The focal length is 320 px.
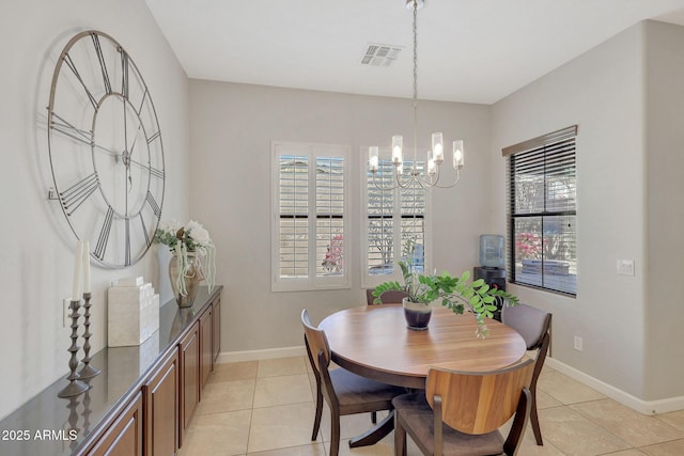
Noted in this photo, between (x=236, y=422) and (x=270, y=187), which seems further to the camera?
(x=270, y=187)

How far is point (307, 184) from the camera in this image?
3637 millimetres

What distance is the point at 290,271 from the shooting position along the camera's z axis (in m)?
3.61

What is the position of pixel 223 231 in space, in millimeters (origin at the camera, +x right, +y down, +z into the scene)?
(-1293, 35, 3486)

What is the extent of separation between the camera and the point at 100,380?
1301 mm

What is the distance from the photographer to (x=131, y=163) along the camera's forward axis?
204 centimetres

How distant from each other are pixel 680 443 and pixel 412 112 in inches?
146

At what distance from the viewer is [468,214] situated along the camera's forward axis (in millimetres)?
4148

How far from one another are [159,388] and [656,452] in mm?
3054

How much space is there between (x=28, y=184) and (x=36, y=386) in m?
0.76

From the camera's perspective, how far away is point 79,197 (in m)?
1.48

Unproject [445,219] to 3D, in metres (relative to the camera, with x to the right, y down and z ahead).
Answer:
(1.32, -0.11, 4.08)

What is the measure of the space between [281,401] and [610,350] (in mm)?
2849

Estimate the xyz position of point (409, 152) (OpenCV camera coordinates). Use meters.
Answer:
(0.84, -0.94, 3.96)

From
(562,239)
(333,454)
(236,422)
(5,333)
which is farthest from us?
(562,239)

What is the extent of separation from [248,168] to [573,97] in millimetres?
3370

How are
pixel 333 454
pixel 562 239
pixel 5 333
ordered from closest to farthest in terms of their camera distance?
pixel 5 333 → pixel 333 454 → pixel 562 239

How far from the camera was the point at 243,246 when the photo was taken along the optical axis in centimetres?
352

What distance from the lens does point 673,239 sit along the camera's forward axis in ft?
8.29

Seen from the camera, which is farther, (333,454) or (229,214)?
(229,214)

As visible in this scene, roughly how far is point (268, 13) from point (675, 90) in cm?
326

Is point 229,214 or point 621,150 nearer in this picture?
point 621,150

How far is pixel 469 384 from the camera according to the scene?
1.31 meters
